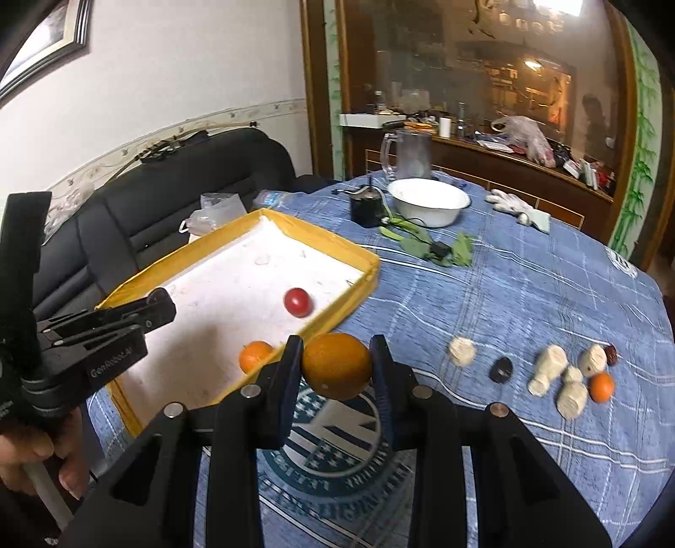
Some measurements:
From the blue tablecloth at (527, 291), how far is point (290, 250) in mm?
352
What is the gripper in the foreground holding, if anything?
It is holding a round orange fruit between its two black fingers.
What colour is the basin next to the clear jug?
The basin is white.
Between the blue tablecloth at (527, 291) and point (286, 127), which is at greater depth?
point (286, 127)
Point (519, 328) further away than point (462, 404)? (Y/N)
Y.
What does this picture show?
A black gripper works over a cloth-covered table with a yellow-rimmed tray, a jug, a basin and various fruit and vegetable-like items, with a black leather sofa and a wooden-framed window or mirror behind it.
